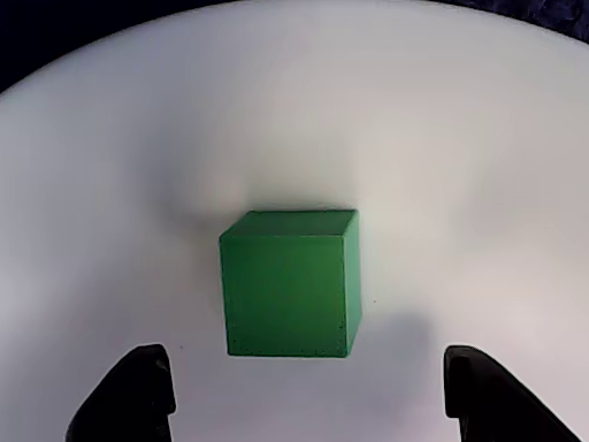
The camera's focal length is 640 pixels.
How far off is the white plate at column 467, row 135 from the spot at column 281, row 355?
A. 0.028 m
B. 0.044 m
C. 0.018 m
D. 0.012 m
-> B
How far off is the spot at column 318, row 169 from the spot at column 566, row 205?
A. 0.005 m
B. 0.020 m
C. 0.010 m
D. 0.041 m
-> D
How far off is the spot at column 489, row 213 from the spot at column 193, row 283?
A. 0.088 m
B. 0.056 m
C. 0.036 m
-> B
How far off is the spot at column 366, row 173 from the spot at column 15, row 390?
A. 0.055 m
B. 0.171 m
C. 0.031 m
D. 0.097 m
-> D
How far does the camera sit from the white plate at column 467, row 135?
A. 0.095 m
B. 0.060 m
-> A
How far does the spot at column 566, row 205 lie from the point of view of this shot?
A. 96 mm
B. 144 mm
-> A
